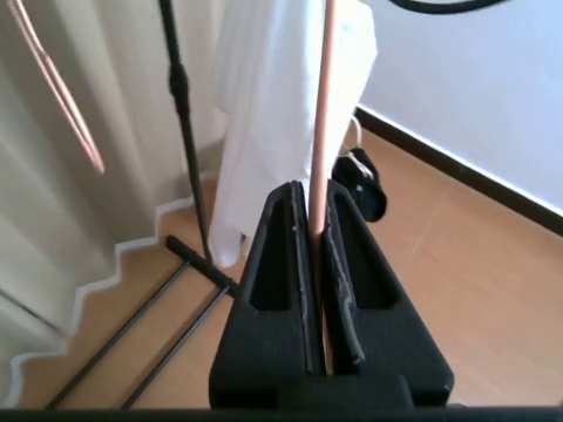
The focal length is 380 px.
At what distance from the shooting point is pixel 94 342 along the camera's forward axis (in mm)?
1177

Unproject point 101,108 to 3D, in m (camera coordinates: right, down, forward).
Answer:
(-0.411, -0.235, 0.864)

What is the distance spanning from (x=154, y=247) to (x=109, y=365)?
0.413m

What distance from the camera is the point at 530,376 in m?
1.263

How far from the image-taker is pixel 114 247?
1225 millimetres

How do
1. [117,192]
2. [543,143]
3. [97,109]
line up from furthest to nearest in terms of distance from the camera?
[543,143] > [117,192] > [97,109]

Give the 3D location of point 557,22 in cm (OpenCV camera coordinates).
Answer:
(84.0, -57.3, 115.7)

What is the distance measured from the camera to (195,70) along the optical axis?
1.077 m

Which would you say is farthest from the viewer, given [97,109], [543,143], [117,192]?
[543,143]

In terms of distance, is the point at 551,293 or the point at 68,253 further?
the point at 551,293

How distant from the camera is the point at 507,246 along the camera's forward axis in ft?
5.074

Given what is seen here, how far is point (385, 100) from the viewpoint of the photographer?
169.2 cm

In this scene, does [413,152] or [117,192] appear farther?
[413,152]

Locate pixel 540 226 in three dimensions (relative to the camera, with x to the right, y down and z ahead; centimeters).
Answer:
(109.4, 6.7, 161.1)

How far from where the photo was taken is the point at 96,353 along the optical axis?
3.797ft

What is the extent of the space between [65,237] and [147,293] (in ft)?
1.231

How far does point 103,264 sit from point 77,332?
22.5 cm

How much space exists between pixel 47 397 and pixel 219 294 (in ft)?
1.873

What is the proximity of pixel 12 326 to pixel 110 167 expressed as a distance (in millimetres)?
468

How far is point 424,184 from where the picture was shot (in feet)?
5.593

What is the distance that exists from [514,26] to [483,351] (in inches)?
42.54

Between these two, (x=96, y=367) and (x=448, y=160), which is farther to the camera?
(x=448, y=160)

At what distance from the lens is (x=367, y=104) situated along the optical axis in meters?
1.762
